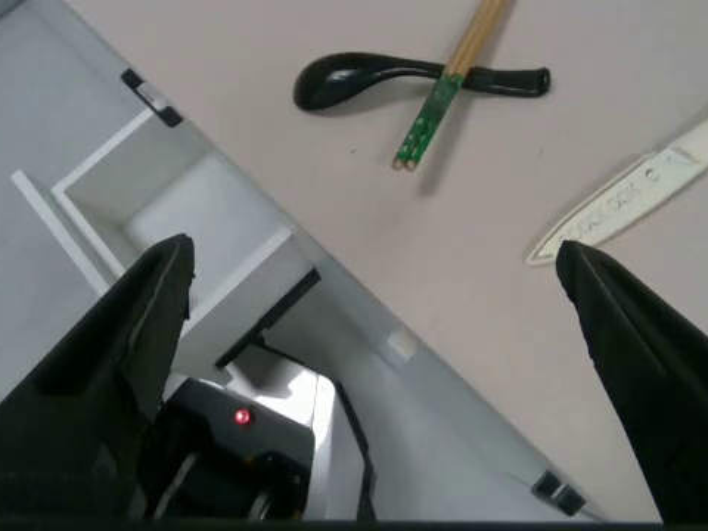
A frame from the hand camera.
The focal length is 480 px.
Question: Distance of the knife at (x=664, y=168) relative to the chopsticks at (x=441, y=89) in cm?
Answer: ~13.9cm

Question: With the knife at (x=664, y=168) as zero, what's the depth of the surface at (x=230, y=496) in cm?
Answer: ~55.0cm

Question: Say how far the surface at (x=673, y=136) is from the surface at (x=183, y=381). (Unit: cm)
Answer: ~83.3cm

Question: So which is further, the spoon at (x=345, y=81) or the surface at (x=419, y=496)?
Answer: The surface at (x=419, y=496)

Question: Less than 10cm from the camera: is that where the chopsticks at (x=441, y=89) is? Write 1 for yes and 0 for no.
Answer: 0

Question: does the surface at (x=183, y=381) exceed 70cm in distance from the camera
Write 1 for yes and 0 for no.
Answer: 1

Question: Depth estimate for the surface at (x=527, y=196), please. (Unit: cm)
Answer: ~29.5cm

Question: The surface at (x=230, y=496) and the spoon at (x=345, y=81): distance in cm?
Answer: ~77.0cm

